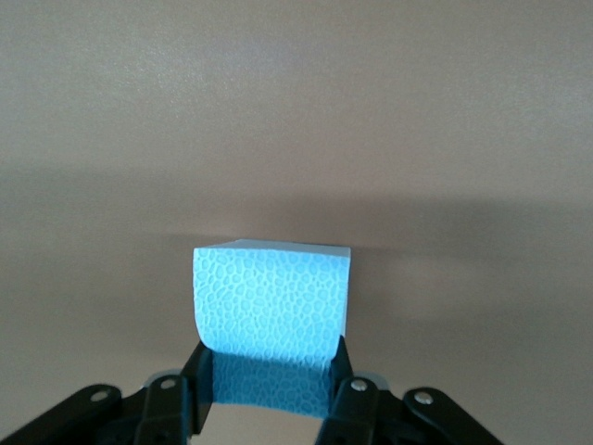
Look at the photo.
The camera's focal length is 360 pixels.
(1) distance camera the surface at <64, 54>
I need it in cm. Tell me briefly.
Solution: 17.9 centimetres.
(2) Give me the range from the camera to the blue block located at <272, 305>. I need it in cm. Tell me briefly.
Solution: Approximately 13.7 centimetres.
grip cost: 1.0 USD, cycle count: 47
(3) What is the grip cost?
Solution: 1.0 USD
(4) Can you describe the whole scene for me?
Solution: A black two-fingered gripper reaches in from the bottom of the view and holds a light blue block with a pebbled texture. Behind it is a plain grey-beige surface with a slight sheen and some soft shadows. Nothing else is lying on the surface.
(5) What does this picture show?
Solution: A light blue, textured block is held between two black gripper fingers above a plain grey-beige surface.
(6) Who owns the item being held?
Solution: I can't tell who owns it from the photo.
